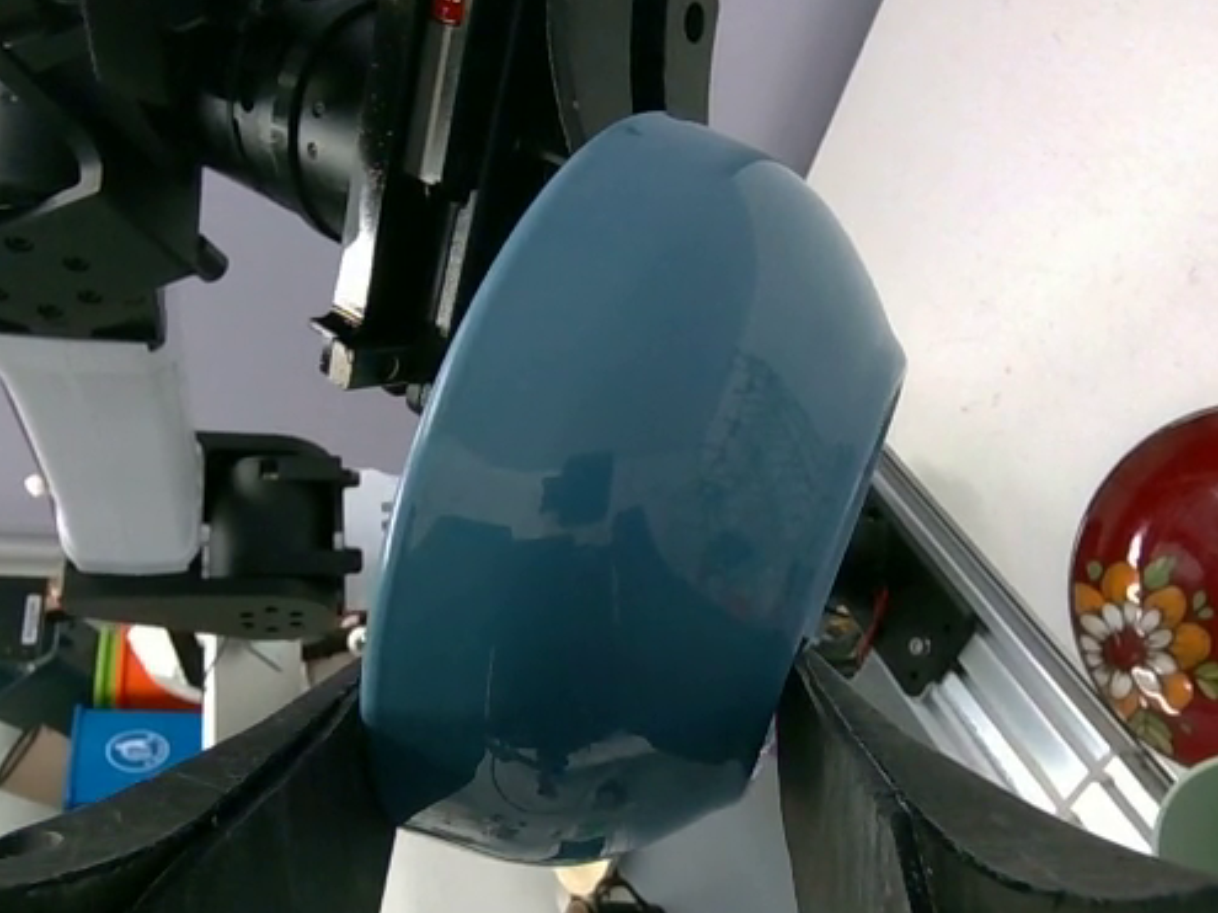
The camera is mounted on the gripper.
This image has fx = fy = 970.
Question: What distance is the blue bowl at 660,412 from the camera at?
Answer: 107 mm

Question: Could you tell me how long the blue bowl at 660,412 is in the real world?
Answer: 98 mm

